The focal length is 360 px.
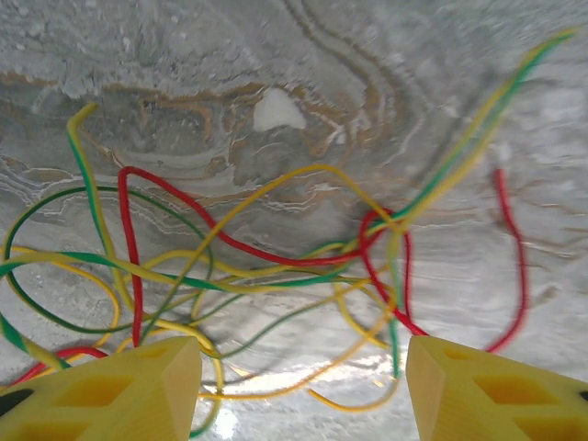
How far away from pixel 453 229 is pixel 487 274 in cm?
2.7

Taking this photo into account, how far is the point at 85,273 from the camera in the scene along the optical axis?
0.471 feet

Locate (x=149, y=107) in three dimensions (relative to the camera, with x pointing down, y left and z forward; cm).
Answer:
(-4.5, 6.0, 14.3)

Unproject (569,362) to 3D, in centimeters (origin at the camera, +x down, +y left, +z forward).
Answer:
(6.9, -13.1, 17.3)

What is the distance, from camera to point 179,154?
0.478 ft

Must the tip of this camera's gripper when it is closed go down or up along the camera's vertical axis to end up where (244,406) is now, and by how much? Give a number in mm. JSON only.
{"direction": "down", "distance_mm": 45}

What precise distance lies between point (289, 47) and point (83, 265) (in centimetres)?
12.2

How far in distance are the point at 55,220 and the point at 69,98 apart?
48 millimetres

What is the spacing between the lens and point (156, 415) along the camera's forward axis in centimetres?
6.9

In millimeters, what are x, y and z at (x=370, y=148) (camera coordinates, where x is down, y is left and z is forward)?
(-31, -31, 155)

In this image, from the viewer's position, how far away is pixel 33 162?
139 millimetres

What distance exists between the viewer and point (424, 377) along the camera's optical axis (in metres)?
0.083

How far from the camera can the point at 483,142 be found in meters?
0.161

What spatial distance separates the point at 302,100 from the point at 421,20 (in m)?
0.063

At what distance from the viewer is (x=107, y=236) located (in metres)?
0.144

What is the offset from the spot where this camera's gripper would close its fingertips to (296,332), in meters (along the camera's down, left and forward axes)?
(0.013, 0.002, 0.063)

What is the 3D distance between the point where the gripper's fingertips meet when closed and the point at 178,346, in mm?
31

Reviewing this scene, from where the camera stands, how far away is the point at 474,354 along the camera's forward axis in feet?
0.255

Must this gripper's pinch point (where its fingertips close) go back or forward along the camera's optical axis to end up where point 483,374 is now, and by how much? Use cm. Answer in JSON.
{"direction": "back", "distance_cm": 2.3}

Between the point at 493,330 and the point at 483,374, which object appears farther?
the point at 493,330

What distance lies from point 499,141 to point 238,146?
11.7 cm

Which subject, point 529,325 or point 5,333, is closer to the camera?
point 5,333

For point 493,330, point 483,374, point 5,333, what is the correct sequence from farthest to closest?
1. point 493,330
2. point 5,333
3. point 483,374

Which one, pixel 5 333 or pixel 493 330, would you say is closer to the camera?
pixel 5 333

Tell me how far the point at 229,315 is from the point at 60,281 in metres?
0.068

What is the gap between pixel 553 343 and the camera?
0.562 ft

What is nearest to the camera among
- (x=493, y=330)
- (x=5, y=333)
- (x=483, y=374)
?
(x=483, y=374)
